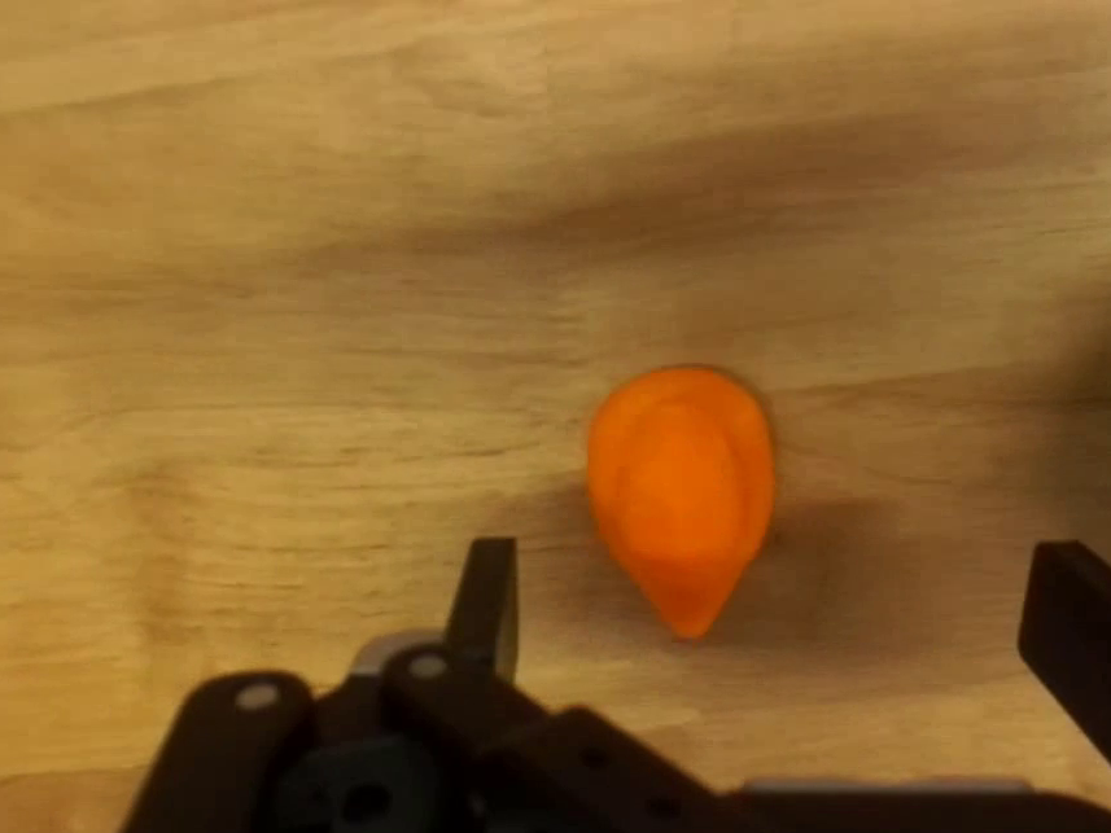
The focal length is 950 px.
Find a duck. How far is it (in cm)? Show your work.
Position in the image: (683, 492)
Edge pixels: (681, 367), (681, 639)
Size in the image = 639 − 367 = 272 px
True size ≈ 5.5 cm
Distance = focal length × true size ÷ size in the image = 950 × 5.5 ÷ 272 = 19.2 cm
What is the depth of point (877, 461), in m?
0.20
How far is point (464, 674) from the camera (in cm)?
11.3
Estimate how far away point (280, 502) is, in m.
0.21
